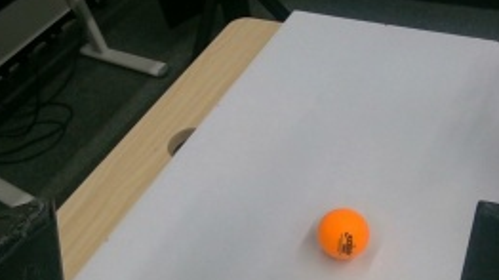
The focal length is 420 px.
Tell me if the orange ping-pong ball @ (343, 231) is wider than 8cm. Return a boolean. false
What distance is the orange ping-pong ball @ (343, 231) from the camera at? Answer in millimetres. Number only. 317
